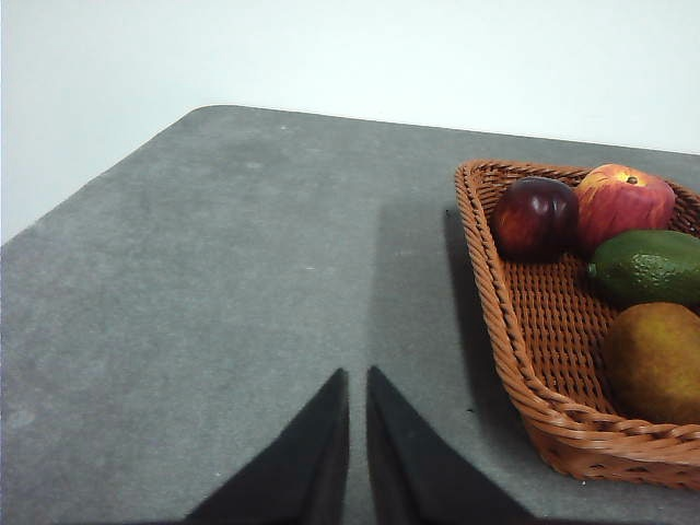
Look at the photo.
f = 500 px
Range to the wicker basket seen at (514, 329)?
It's 23.5 centimeters away.
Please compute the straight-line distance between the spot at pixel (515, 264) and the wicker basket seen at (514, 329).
About 16.3 centimeters.
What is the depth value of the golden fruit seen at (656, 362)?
I'd say 24.4 centimeters.
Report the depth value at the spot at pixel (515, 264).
The depth is 38.7 centimeters.
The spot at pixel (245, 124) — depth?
It's 66.8 centimeters away.
